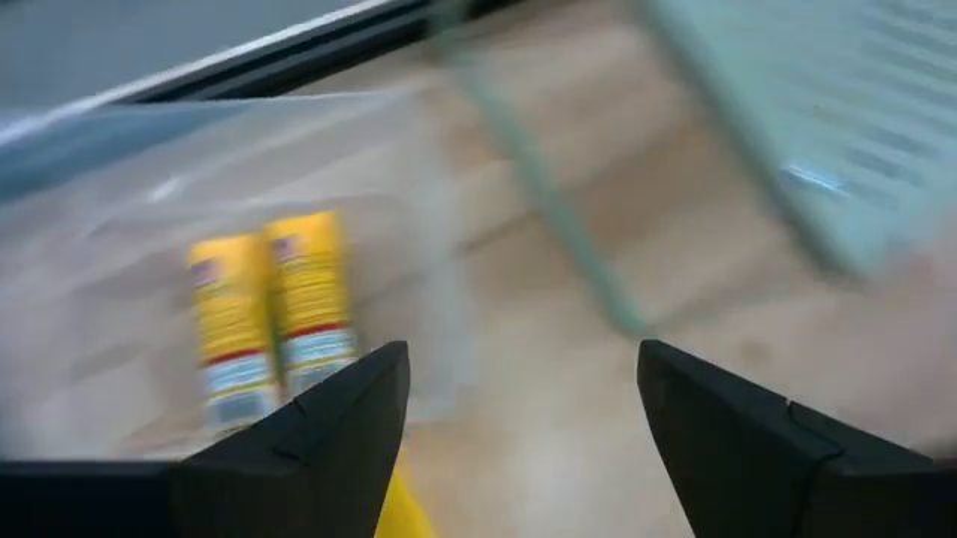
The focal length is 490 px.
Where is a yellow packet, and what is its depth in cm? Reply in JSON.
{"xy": [317, 335], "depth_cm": 23.0}
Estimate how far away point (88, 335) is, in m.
0.243
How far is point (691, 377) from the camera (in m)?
0.085
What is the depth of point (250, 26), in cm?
29.3
